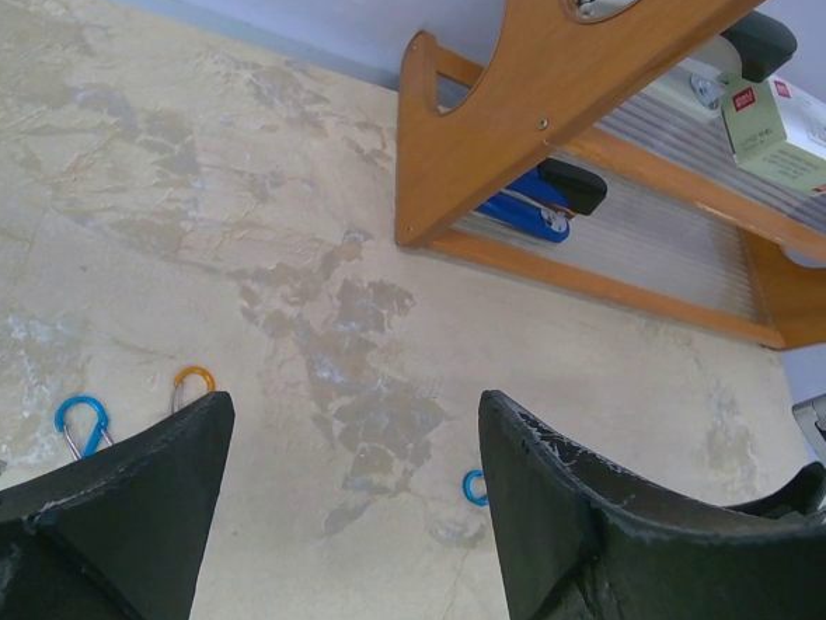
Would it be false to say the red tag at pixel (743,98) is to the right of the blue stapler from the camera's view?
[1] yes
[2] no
[2] no

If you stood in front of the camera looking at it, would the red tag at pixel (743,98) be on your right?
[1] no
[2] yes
[1] no

